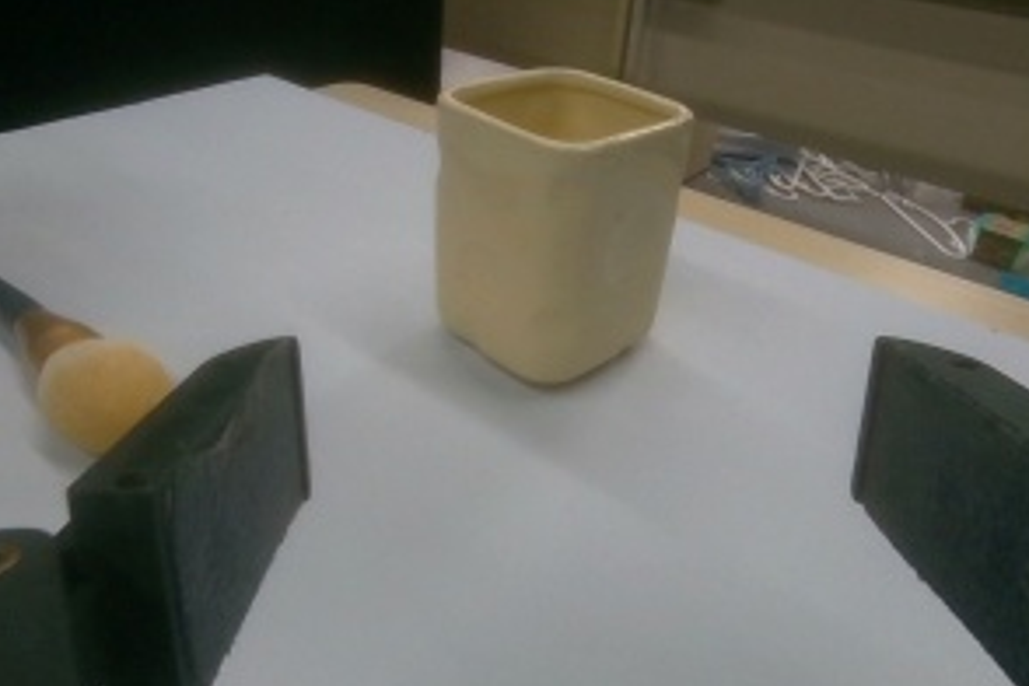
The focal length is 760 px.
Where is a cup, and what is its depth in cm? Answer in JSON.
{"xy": [596, 183], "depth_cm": 27.1}
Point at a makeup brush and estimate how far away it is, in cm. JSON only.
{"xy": [99, 376], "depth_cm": 27.0}
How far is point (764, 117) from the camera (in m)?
1.618
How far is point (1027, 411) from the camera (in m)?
0.077
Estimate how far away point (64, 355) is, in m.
0.277
